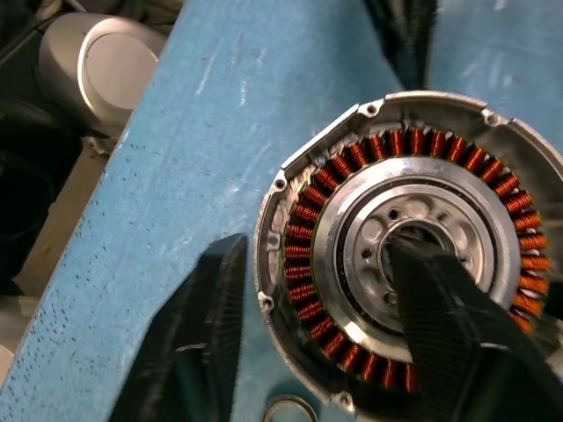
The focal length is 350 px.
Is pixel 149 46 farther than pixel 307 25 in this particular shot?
Yes

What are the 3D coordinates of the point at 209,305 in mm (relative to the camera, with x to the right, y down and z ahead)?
(-13, 18, 68)

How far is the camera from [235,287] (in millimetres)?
80

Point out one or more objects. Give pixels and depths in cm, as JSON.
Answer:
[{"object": "motor housing", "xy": [413, 166], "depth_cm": 10.2}]

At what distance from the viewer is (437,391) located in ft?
0.234

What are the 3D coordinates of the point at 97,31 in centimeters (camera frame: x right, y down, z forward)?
(-13.4, -13.8, 25.8)

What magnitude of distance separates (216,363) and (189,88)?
12.1cm

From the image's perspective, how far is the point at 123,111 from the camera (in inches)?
10.46

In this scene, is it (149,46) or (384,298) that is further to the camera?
(149,46)

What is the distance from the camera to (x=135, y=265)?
13.6 cm

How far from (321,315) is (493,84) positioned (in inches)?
4.70

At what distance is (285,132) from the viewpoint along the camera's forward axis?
0.142 meters

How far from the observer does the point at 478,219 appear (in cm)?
9.7

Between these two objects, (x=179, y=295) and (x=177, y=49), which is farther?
(x=177, y=49)

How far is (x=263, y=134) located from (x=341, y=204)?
55 millimetres

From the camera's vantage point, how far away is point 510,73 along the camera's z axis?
14.3 cm

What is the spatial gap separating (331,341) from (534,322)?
0.186 feet

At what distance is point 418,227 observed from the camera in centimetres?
10.2
